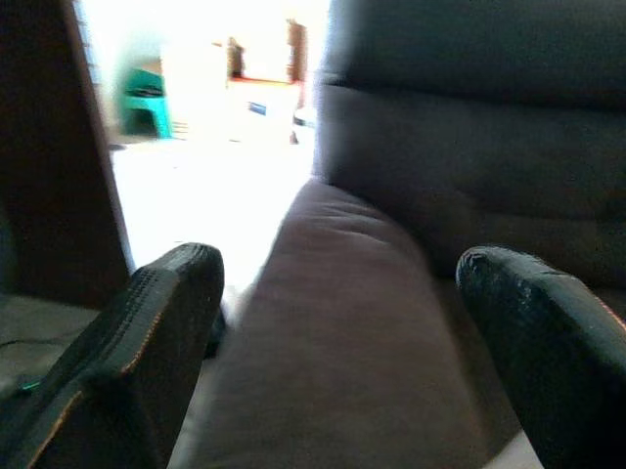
1. How far is the spot at (520, 301) from me, looking through this camera? No need to be exact.
Close to 0.08 m.
2. Is the spot at (277, 452) at less than 0.66 m from the camera? Reply YES or NO.
YES
3. how much further is the spot at (392, 15) than the spot at (492, 321) from the cam
No need to be exact.
It's 0.53 m farther away.
